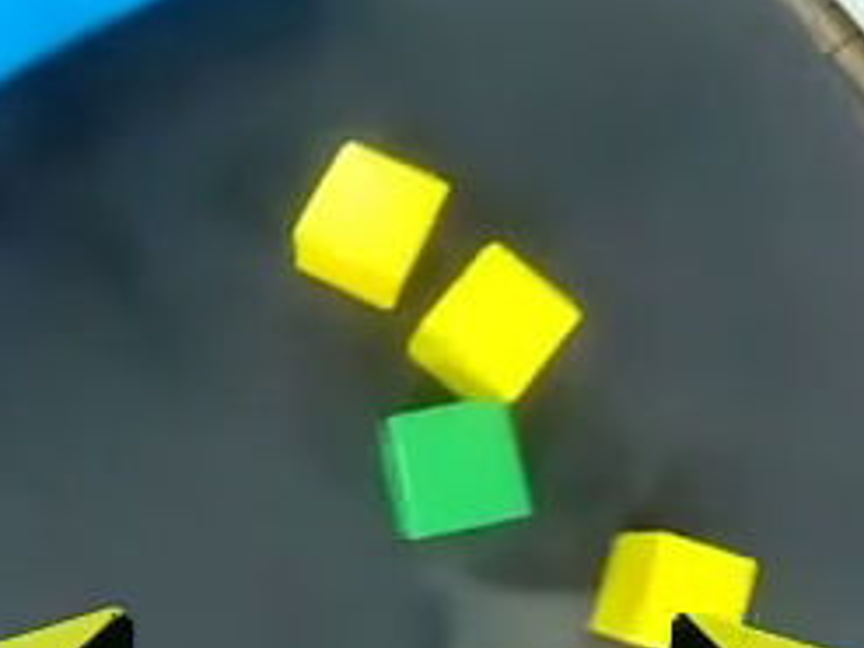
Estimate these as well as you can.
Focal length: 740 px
the small green cube physical width	32 mm
camera depth of the small green cube	173 mm
